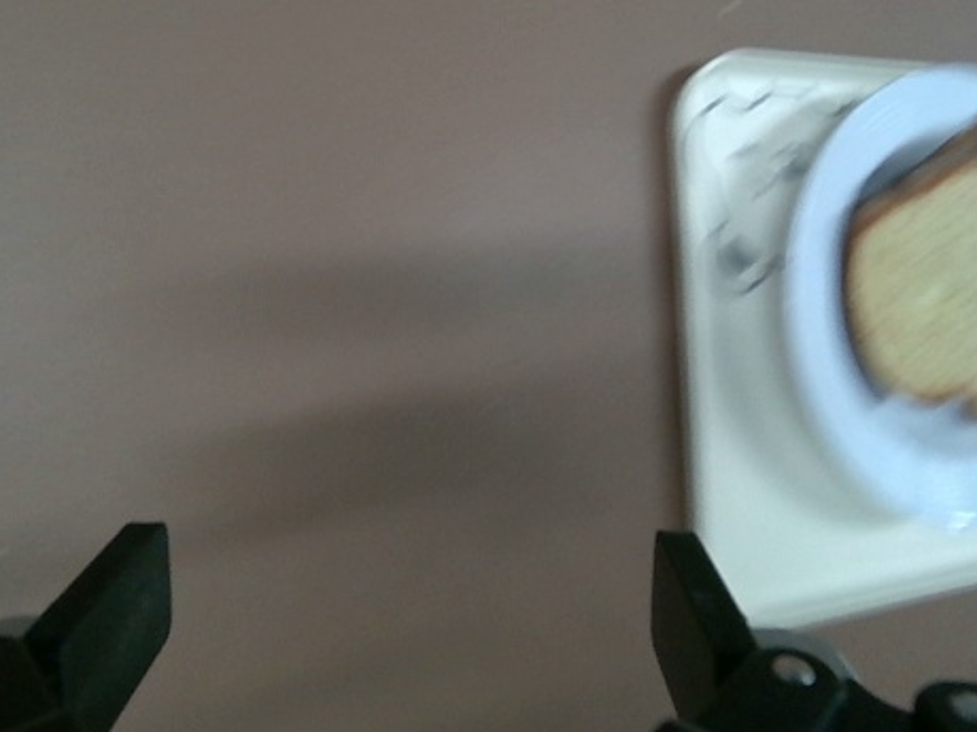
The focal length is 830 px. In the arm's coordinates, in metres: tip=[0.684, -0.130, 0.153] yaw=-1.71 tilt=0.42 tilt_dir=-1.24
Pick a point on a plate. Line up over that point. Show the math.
Plate: at (933, 465)
Where the gripper would land: (283, 468)
Error right in the image ≈ 0.335 m
Error up in the image ≈ -0.022 m
Image right, in the arm's axes = (cos(yaw), sin(yaw)) = (cos(-1.71), sin(-1.71)) = (-0.139, -0.990)
Image up, in the arm's axes = (-sin(yaw), cos(yaw)) = (0.990, -0.139)
Move = error right × image right + error up × image up = 0.335 × (-0.139, -0.990) + (-0.022) × (0.990, -0.139) = (-0.068, -0.329) m
Goal = tip + move = (0.684, -0.130) + (-0.068, -0.329) = (0.616, -0.459) m
Length of the move = √((-0.068)² + (-0.329)²) = 0.336 m
Already lined up (within 0.02 m)? 0.336 ≥ 0.02, so no
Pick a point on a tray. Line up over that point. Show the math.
Tray: at (806, 552)
Where the gripper would land: (283, 468)
Error right in the image ≈ 0.250 m
Error up in the image ≈ -0.058 m
Image right, in the arm's axes = (cos(yaw), sin(yaw)) = (cos(-1.71), sin(-1.71)) = (-0.139, -0.990)
Image up, in the arm's axes = (-sin(yaw), cos(yaw)) = (0.990, -0.139)
Move = error right × image right + error up × image up = 0.250 × (-0.139, -0.990) + (-0.058) × (0.990, -0.139) = (-0.092, -0.239) m
Goal = tip + move = (0.684, -0.130) + (-0.092, -0.239) = (0.592, -0.369) m
Length of the move = √((-0.092)² + (-0.239)²) = 0.256 m
Already lined up (within 0.02 m)? 0.256 ≥ 0.02, so no
